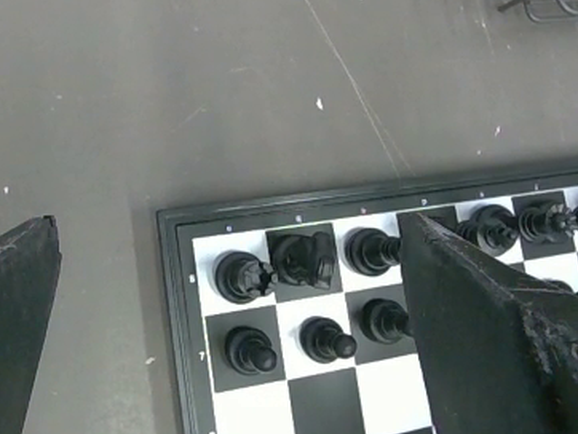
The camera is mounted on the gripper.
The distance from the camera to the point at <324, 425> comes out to 31 centimetres.
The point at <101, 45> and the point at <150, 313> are 14 centimetres apart.
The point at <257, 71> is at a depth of 33 centimetres.
